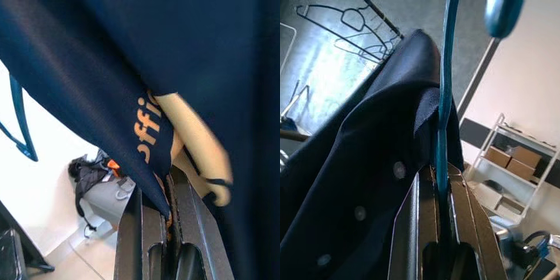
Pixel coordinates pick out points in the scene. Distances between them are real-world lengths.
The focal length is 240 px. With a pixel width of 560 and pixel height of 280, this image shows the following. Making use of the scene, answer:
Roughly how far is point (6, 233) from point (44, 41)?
3.459ft

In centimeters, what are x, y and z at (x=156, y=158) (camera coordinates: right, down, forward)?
(0.6, 0.7, 8.9)

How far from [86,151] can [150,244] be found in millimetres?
996

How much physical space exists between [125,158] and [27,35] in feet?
0.154

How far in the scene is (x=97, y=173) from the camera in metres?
0.976

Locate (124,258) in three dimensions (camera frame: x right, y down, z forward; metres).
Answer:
(-0.004, 0.031, 0.063)

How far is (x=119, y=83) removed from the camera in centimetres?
8.2

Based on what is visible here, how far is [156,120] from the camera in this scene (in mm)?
91

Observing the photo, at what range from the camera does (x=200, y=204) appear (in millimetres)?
78

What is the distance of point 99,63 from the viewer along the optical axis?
7.7cm

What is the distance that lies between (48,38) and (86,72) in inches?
0.54

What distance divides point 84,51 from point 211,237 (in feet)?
0.222

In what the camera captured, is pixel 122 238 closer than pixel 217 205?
Yes

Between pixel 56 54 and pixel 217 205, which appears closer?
pixel 56 54

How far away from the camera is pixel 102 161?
98.8 centimetres

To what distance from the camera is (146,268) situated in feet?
0.208

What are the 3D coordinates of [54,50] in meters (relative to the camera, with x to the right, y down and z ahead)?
(-0.025, -0.026, 0.067)

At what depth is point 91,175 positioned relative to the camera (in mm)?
973

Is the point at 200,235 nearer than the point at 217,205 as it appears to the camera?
Yes

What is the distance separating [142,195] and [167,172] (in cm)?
1.3

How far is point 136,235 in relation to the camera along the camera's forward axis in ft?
0.221
